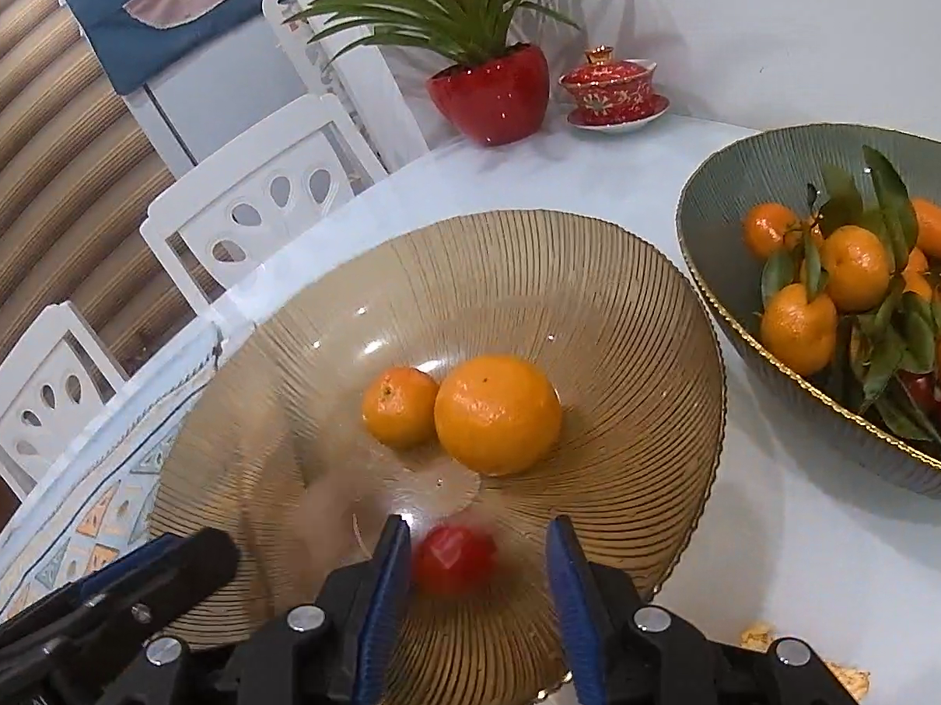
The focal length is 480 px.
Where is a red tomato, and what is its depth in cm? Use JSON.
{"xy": [454, 558], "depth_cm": 17.7}
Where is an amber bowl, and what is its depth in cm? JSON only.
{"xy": [272, 460], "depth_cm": 27.1}
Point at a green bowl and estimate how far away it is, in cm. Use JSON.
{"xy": [769, 165], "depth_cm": 21.7}
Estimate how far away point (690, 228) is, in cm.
19.3
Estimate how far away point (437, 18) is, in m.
0.406
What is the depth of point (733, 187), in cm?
21.6
